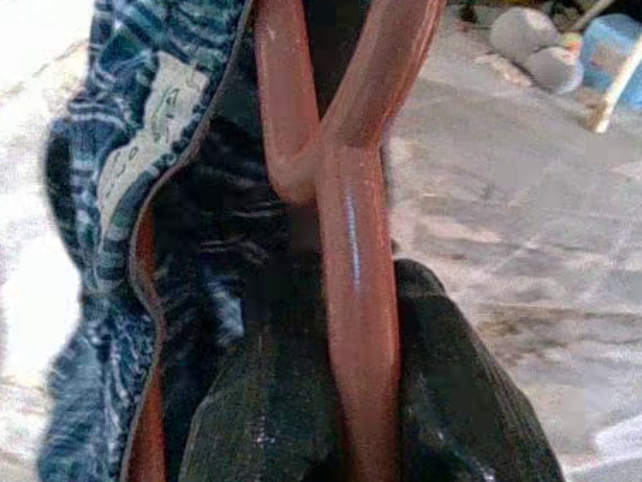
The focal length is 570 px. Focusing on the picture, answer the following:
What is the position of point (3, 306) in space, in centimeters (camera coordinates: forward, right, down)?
(91.8, -50.6, 10.4)

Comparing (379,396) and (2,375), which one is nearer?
(379,396)

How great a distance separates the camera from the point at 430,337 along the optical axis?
0.07 metres

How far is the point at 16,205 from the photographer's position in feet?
3.47

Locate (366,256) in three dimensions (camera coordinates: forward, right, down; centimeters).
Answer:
(6.4, 0.5, 0.2)

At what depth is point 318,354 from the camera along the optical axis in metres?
0.06

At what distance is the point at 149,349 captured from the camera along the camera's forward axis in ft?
0.41

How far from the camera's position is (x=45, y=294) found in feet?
3.10

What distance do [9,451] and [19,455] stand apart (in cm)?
1.5

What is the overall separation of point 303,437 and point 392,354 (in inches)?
0.55

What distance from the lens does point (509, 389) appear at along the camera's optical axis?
0.06 m

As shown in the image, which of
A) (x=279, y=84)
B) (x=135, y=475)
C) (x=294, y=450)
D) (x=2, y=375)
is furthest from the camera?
(x=2, y=375)

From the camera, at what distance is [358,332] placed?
0.06 meters

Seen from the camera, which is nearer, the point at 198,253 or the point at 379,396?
the point at 379,396

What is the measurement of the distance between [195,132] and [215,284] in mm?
46

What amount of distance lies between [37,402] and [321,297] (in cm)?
88.7

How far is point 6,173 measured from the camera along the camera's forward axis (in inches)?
43.66

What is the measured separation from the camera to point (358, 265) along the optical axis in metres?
0.06

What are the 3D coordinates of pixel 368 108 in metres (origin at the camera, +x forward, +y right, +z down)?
(0.067, 0.005, -0.015)

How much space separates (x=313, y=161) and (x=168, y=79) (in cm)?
5.4

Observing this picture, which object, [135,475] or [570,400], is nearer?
[135,475]

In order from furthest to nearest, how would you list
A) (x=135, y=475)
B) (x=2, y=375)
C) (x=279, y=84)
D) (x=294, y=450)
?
(x=2, y=375)
(x=135, y=475)
(x=279, y=84)
(x=294, y=450)

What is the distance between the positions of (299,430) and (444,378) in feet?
0.05
